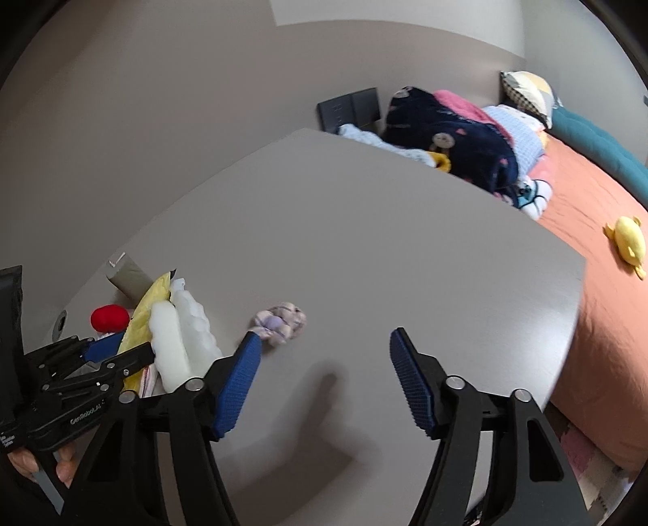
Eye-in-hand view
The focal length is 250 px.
The distance between the lens and the scrunchie located at (280, 321) is 16.9 cm.
The surface at (446, 253) and the scrunchie located at (280, 321) sit about 14.7 cm from each other.
Comparing the surface at (514, 158) with the surface at (446, 253), the object at greater depth is the surface at (514, 158).
From where the picture was taken, the surface at (301, 371) is about 15.9 cm away.
The surface at (478, 184) appears at a camera distance of 35.9 cm.
